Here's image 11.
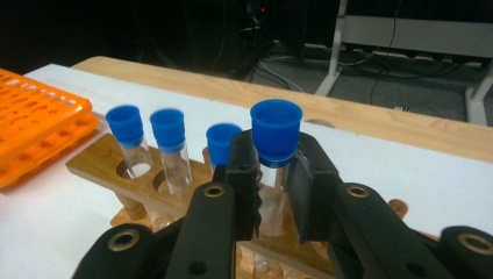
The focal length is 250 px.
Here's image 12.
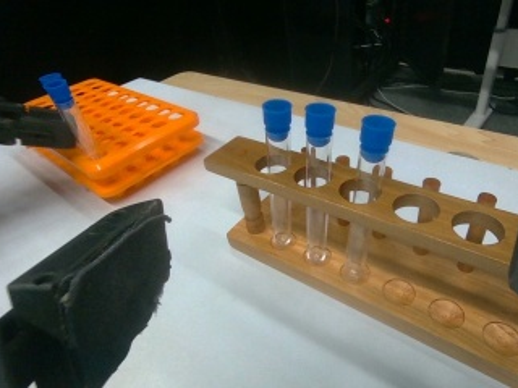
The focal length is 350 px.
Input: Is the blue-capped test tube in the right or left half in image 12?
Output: right
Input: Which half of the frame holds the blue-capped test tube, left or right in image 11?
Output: left
